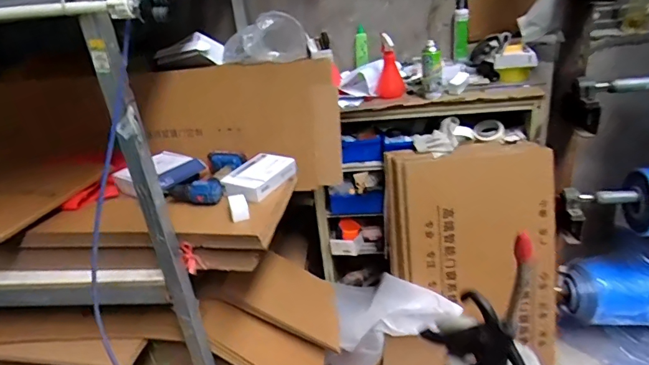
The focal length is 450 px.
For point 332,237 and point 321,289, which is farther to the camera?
point 332,237

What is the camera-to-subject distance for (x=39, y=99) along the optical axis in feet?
5.73

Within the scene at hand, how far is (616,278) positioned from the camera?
162.7 cm

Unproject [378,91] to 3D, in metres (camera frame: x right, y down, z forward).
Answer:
(0.187, -0.314, 1.558)

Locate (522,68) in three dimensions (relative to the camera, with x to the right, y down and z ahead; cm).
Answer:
(66.7, -38.4, 152.2)

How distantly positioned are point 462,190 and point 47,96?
1591 millimetres

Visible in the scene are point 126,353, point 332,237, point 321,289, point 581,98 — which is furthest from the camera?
point 332,237

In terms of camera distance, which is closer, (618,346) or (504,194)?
(504,194)

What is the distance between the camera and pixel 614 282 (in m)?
1.63

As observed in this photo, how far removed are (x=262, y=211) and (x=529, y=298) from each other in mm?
1004

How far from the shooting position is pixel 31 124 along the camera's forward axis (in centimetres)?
176.6

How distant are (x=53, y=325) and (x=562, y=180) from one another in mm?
1735

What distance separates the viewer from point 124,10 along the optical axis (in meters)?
0.80

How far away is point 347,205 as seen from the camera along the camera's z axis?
1.70m

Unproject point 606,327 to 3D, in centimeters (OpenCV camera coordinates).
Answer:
(110.6, 57.1, 177.7)

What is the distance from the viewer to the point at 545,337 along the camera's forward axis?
1.62 metres

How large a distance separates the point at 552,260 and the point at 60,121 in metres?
1.90

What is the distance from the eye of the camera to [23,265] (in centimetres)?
121.9

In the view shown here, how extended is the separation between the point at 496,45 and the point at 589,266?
0.87 m

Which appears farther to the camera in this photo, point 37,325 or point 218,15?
point 218,15

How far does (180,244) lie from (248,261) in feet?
0.55

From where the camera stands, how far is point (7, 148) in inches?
69.45

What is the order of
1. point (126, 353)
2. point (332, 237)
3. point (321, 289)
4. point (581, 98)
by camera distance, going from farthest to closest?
point (332, 237)
point (321, 289)
point (581, 98)
point (126, 353)
